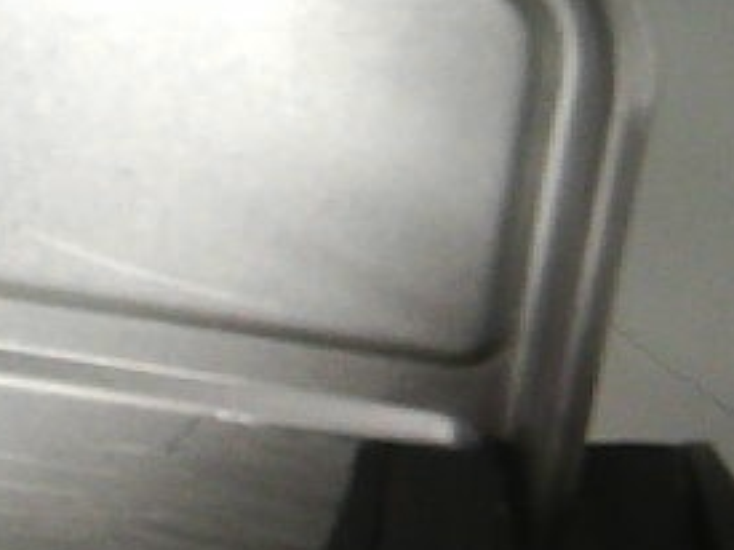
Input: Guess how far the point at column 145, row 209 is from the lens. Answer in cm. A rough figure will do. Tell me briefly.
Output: It's about 12 cm away.
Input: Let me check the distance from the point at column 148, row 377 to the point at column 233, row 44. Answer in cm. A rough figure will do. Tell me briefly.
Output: My estimate is 3 cm.
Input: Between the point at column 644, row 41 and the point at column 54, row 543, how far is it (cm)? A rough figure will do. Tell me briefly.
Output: Looks like 8 cm.
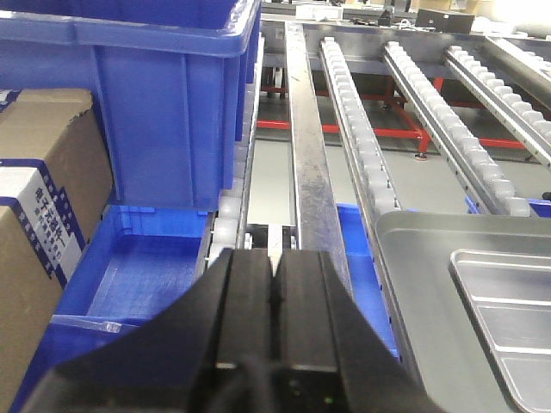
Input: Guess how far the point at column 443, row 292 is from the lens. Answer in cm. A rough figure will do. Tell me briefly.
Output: It's about 35 cm away.
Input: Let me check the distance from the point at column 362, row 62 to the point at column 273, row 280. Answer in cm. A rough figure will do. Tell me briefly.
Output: My estimate is 94 cm.
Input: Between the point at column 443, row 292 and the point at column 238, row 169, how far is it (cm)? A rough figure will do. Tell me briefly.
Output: Looks like 23 cm.
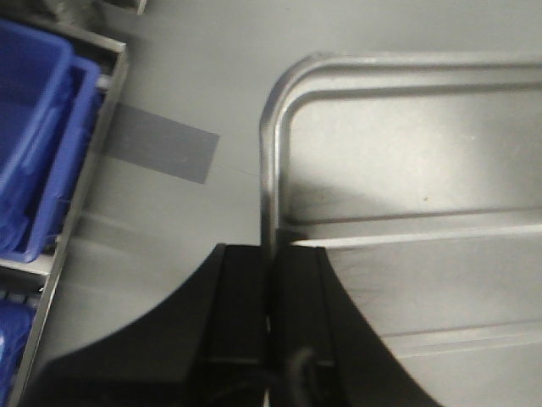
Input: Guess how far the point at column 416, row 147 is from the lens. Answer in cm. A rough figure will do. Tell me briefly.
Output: It's about 15 cm away.
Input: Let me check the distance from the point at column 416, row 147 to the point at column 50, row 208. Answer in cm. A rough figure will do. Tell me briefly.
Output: My estimate is 75 cm.
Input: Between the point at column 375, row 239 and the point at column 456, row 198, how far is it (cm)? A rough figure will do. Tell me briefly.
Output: Looks like 4 cm.
